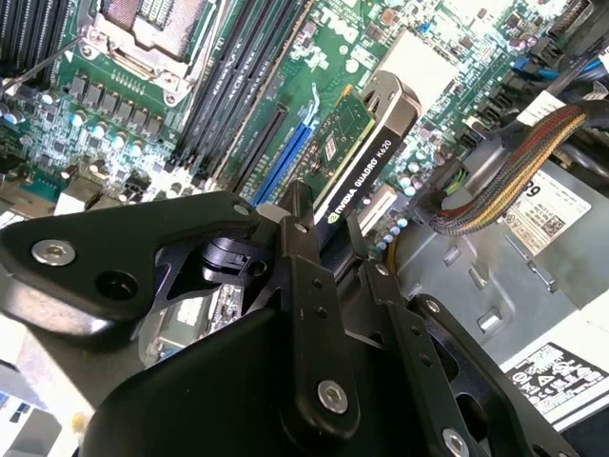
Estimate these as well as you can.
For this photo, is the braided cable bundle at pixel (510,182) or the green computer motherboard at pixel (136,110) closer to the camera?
The braided cable bundle.

